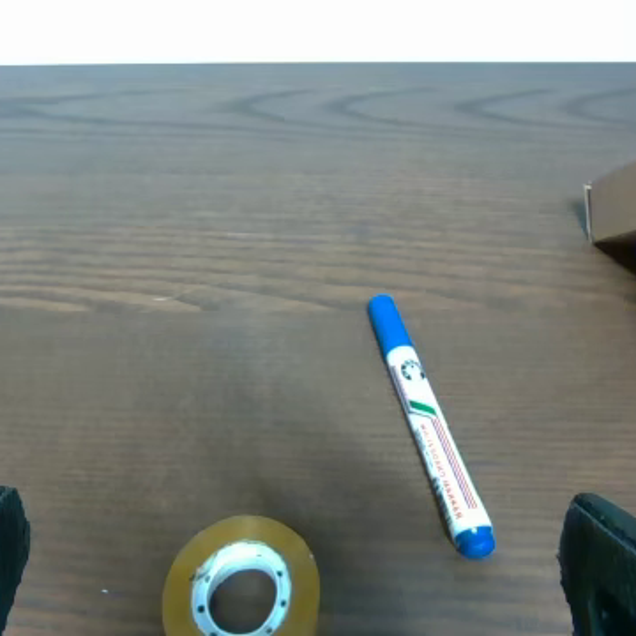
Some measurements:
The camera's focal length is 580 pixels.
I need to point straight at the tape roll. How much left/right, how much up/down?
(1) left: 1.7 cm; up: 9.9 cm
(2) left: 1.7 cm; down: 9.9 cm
2
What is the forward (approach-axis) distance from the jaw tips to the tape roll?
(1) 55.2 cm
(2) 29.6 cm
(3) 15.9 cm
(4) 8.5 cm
4
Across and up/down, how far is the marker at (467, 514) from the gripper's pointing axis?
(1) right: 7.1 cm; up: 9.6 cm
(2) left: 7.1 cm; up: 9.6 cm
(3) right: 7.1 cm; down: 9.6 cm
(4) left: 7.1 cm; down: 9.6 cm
3
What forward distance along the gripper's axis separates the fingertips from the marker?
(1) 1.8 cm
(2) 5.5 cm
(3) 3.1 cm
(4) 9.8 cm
4
